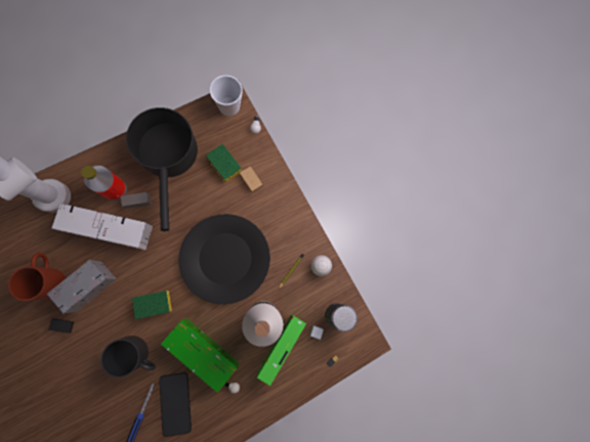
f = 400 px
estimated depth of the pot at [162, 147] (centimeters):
115.0
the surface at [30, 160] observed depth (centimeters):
204.4
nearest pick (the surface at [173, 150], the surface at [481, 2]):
surface at [173, 150]
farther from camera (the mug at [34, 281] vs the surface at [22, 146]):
surface at [22, 146]
